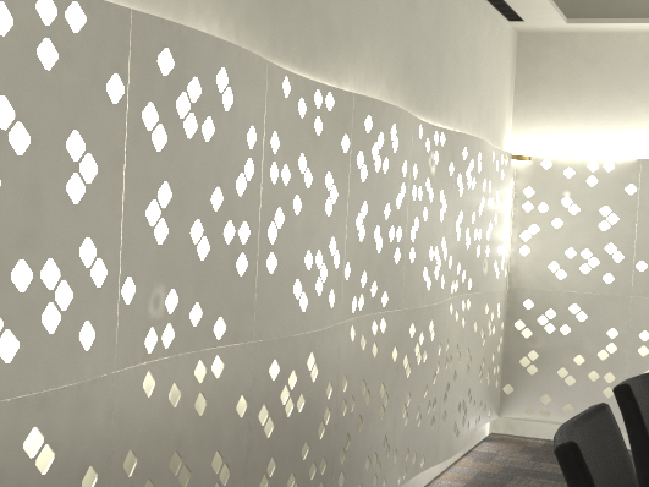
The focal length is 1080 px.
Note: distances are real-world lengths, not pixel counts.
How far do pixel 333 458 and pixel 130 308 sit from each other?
1246mm

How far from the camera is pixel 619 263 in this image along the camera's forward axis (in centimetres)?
511

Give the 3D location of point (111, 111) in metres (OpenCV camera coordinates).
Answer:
(-0.37, -0.23, 1.92)

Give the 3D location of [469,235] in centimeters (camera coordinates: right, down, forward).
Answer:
(61, -3, 452)

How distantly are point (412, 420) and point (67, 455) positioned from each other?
2199mm

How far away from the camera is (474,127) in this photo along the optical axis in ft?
15.4

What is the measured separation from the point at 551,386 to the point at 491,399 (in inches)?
12.2

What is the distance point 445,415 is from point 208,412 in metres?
2.35

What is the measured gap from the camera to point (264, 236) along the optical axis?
2551 mm

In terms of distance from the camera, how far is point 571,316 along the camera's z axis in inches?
204

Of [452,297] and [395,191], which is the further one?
[452,297]

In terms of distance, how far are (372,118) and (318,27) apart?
1.17ft

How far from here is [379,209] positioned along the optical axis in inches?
132

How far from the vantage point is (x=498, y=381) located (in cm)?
528

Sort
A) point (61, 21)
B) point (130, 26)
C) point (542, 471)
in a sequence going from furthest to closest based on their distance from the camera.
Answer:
1. point (542, 471)
2. point (130, 26)
3. point (61, 21)

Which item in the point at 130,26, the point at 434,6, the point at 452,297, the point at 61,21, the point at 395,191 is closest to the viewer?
the point at 61,21

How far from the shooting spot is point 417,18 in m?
3.80

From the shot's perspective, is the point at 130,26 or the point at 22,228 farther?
the point at 130,26

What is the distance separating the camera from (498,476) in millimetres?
4528

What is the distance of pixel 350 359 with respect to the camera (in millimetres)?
3208

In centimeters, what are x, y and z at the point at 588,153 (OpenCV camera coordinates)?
(130, -44, 531)

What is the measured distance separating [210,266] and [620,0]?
3585 millimetres

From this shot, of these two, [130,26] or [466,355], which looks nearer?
[130,26]
